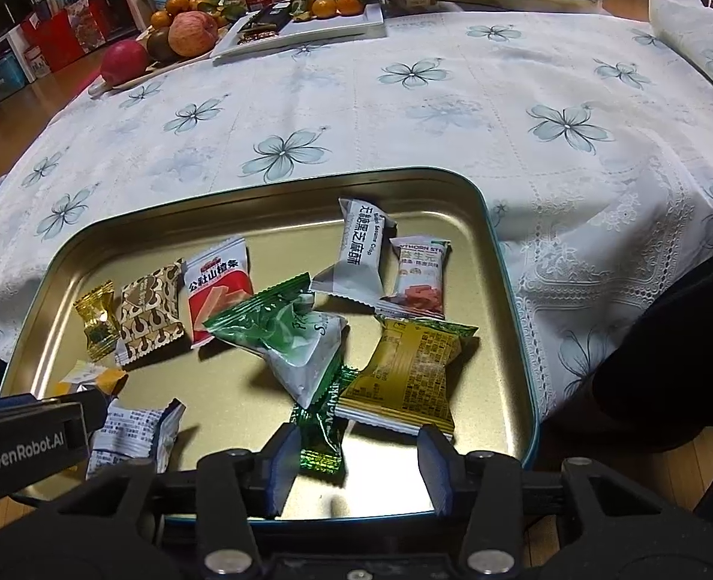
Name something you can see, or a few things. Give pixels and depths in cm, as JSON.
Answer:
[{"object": "grey-white packet", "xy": [130, 435], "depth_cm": 19.9}, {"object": "yellow packet", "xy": [413, 375], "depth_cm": 19.1}, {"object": "green-white packet", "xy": [293, 338], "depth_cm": 21.2}, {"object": "small green candy", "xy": [323, 428], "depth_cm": 19.1}, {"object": "gold metal tray", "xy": [507, 302], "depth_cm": 20.2}]

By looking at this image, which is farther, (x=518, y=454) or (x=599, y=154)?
(x=599, y=154)

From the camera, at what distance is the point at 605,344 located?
0.934 ft

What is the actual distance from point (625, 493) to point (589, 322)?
236 millimetres

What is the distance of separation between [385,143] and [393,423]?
0.825 ft

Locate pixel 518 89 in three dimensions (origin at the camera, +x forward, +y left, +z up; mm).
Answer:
(399, -161, 205)

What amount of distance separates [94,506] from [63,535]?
0.052 feet

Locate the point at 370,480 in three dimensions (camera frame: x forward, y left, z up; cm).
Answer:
(19.0, -0.6, -8.6)

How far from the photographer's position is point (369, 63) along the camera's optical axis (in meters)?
0.48

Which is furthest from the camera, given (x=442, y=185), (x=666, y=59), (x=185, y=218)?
(x=666, y=59)

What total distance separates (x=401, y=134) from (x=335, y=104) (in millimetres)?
96

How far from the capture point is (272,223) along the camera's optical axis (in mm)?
305

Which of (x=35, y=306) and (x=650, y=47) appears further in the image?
(x=650, y=47)

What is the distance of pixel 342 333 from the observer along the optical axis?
24.3 cm

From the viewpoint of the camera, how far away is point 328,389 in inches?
8.00

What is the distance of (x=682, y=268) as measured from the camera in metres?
0.27

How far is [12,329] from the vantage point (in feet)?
1.23

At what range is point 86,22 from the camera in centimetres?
210.0
